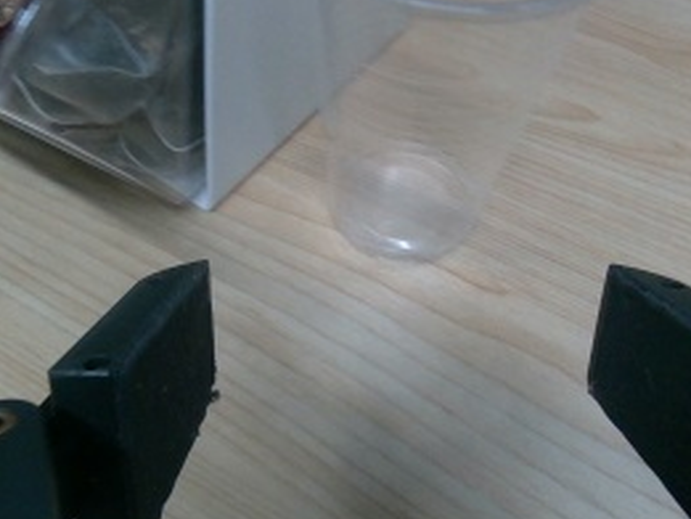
[INFO] the white box @ (242, 78) camera range (cm): 17
[INFO] depth reading for the point at (665, 440) (cm): 8
[INFO] d(the white box @ (242, 78), the point at (281, 462)) (cm): 11
[INFO] nearer to lens (the point at (281, 462) / the point at (607, 27)): point at (281, 462)
[INFO] depth reading for the point at (623, 244) (cm): 19
